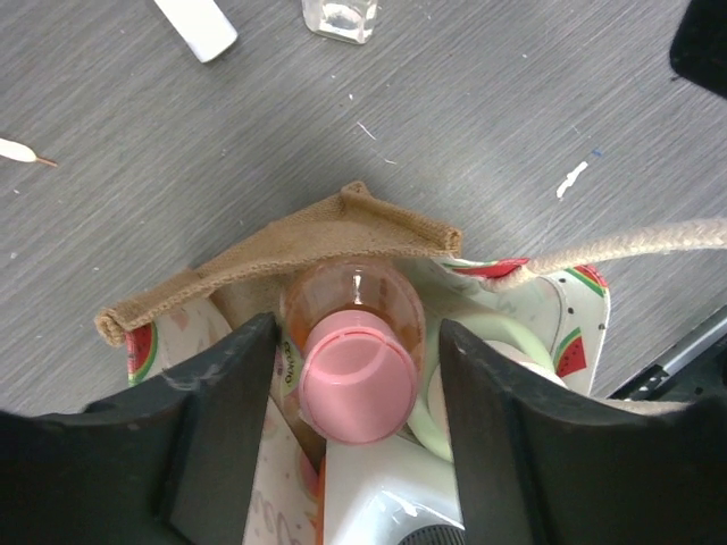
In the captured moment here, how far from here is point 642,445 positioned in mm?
46

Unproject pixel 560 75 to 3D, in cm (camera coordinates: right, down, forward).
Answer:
(13.9, -14.0, 31.0)

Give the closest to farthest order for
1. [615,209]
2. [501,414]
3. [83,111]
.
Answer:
1. [501,414]
2. [83,111]
3. [615,209]

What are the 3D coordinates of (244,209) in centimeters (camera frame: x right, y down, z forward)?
(-8.1, -4.4, 30.2)

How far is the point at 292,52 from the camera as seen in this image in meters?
0.295

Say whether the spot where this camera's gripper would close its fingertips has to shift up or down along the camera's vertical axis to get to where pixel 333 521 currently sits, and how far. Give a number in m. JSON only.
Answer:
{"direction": "down", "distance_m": 0.074}

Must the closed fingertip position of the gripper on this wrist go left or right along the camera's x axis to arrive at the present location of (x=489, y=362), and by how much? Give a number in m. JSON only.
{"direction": "right", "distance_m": 0.031}

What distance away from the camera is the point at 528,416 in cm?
7.0

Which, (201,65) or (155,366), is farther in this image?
(201,65)

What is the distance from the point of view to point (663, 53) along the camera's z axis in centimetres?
31.4

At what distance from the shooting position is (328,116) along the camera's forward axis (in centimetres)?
30.1

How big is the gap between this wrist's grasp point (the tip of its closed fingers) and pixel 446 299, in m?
0.082

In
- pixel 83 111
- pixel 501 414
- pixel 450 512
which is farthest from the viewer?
pixel 83 111

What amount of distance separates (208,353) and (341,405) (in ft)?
0.113

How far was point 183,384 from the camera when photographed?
8.5 cm

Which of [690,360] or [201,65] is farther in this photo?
[690,360]

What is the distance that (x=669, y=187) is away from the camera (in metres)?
0.324

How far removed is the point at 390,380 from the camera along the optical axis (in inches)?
4.36

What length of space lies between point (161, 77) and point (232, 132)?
0.187 feet

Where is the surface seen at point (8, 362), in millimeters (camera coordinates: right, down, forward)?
(-242, 60, 300)

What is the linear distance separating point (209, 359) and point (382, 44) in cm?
26.9

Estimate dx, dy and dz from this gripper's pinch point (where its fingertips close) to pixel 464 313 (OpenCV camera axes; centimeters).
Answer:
(4.6, 0.0, 4.5)

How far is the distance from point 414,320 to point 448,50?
0.770 ft

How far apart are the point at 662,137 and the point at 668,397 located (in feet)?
0.633

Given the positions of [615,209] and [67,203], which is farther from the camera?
[615,209]

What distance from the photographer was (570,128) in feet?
1.031

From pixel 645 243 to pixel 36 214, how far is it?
0.345 m
